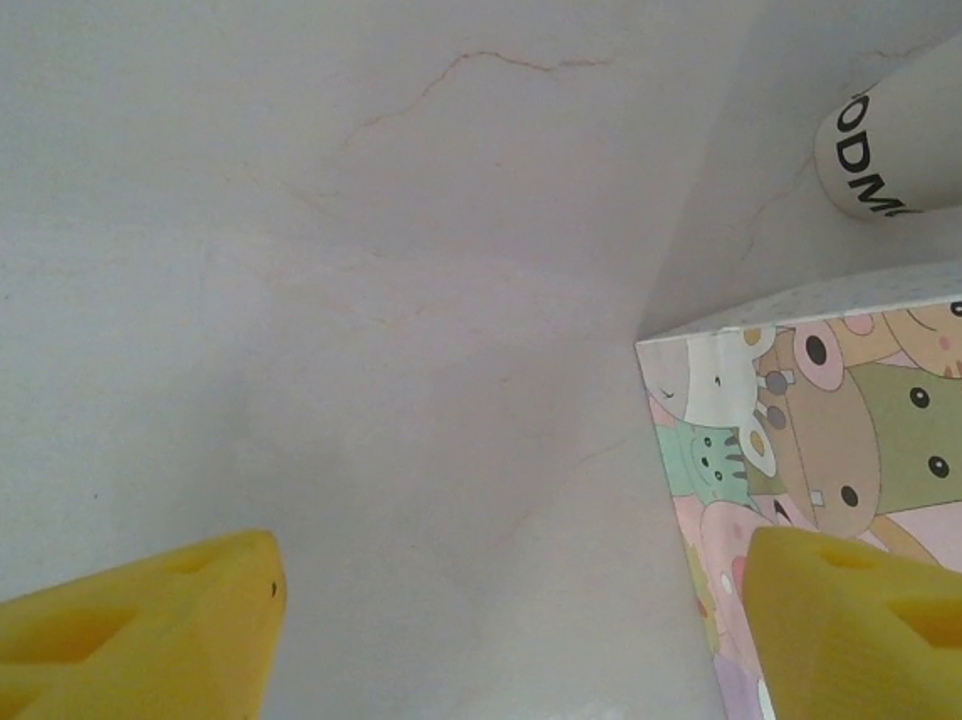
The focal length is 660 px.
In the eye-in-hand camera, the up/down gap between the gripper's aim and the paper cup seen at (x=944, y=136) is 0.021 m up.
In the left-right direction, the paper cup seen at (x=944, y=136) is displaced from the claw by 0.182 m to the right.
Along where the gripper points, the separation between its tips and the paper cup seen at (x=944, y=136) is 0.212 m.
